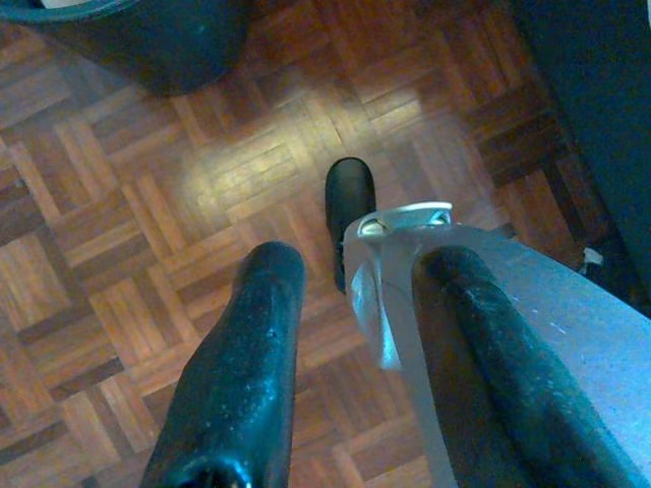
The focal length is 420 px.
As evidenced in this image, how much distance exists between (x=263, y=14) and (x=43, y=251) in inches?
19.18

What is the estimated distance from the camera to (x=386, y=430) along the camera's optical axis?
25.19 inches

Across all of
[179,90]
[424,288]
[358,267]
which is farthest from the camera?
[179,90]

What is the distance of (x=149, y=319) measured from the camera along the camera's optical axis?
0.630 m

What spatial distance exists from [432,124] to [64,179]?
1.833 feet

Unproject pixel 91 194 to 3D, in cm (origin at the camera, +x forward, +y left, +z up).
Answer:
(61.9, 35.1, 7.0)

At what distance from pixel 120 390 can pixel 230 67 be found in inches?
20.52

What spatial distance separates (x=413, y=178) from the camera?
614 mm

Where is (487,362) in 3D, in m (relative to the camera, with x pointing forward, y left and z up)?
(0.063, -0.025, -0.019)

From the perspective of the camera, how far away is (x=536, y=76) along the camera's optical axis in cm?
60.6

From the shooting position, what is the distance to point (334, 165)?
604 millimetres

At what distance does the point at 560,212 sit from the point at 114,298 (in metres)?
0.694

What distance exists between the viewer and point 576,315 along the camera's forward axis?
0.124 m

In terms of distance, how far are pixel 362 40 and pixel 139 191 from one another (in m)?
0.401

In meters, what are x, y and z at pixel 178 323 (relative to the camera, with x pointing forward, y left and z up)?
(0.630, 0.223, -0.127)

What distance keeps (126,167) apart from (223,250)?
0.625 ft

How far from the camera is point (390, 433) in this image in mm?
640

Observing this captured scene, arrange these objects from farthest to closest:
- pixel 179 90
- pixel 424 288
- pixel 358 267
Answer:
pixel 179 90 → pixel 358 267 → pixel 424 288

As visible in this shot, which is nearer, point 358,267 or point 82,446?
point 358,267

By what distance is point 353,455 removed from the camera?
2.110 ft

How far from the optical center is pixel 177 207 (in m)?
0.619

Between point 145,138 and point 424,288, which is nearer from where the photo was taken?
point 424,288

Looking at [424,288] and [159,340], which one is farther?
[159,340]
